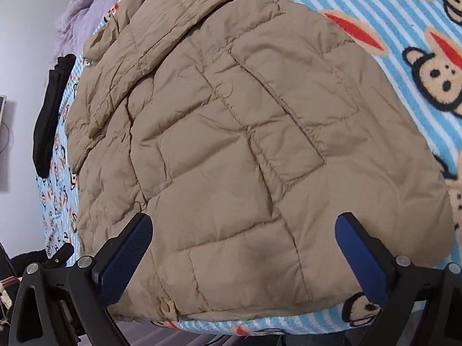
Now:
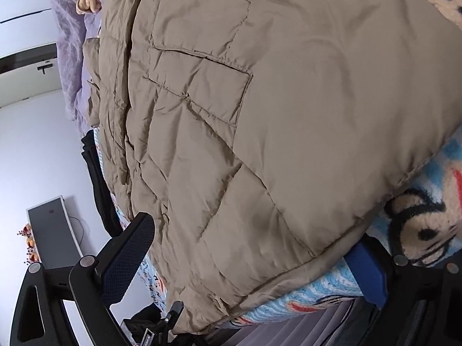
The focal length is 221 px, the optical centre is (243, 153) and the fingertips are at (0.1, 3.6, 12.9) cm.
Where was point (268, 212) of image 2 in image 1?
[290, 263]
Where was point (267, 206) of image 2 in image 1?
[291, 258]
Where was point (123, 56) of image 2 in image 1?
[184, 30]
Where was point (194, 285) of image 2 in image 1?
[148, 284]
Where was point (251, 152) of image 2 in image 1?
[300, 218]
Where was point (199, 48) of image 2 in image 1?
[288, 101]
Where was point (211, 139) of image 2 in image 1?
[261, 186]
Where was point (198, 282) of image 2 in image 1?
[157, 284]
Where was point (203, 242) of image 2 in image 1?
[186, 255]
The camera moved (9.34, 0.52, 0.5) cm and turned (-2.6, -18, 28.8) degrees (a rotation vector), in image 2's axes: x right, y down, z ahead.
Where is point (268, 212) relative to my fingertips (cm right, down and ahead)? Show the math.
Same point in image 1: (290, 263)
Lens distortion: too large to triangulate
Estimated depth ≈ 12.1 cm
Right of the camera = (x - centre x) * depth / focal length = (268 - 243) * 12.1 / 221 = 1.4 cm
Down from the camera = (y - centre y) * depth / focal length = (212 - 153) * 12.1 / 221 = 3.2 cm
Offset = (right, down, depth) - fingertips = (1.4, 3.2, 12.1) - (0.1, 3.6, 12.9) = (1.3, -0.4, -0.8) cm
Between the fingers? yes
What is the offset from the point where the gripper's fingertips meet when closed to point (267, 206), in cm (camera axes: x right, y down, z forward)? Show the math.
Same point in image 1: (291, 258)
Lens distortion: large, but it has little effect on this depth
Corrected for the turn = (291, 258) rotated by (2.6, 18, -28.8) degrees = (419, 203)
Shift in x = 419 - 267 = 152 px
Pixels from centre = 419 - 243 = 176 px
Depth = (focal length * move right - pixels from centre * move ahead) / shift = (221 * 9.34 - 176 * 0.5) / 152 = (2064.14 - 88) / 152 = 1976.14 / 152 = 13.0 cm
Right of the camera = (x - centre x) * depth / focal length = (267 - 243) * 13.0 / 221 = 1.4 cm
Down from the camera = (y - centre y) * depth / focal length = (206 - 153) * 13.0 / 221 = 3.1 cm
Offset = (right, down, depth) - fingertips = (1.4, 3.1, 13.0) - (0.1, 3.6, 12.9) = (1.3, -0.5, 0.1) cm
Between the fingers? yes
